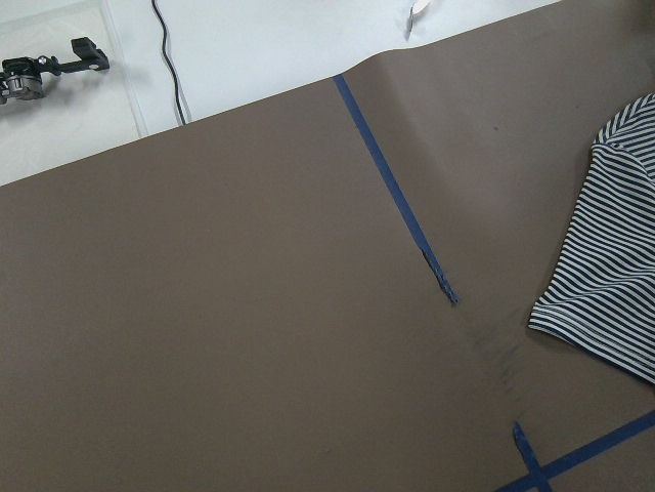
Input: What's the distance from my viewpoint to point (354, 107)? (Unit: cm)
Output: 47.1
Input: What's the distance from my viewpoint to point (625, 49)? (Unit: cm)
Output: 50.3
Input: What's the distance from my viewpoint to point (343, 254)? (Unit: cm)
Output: 42.2
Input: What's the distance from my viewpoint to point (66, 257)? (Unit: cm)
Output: 41.6
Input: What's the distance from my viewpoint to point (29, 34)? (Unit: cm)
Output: 60.3
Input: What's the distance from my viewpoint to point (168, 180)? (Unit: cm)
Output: 44.2
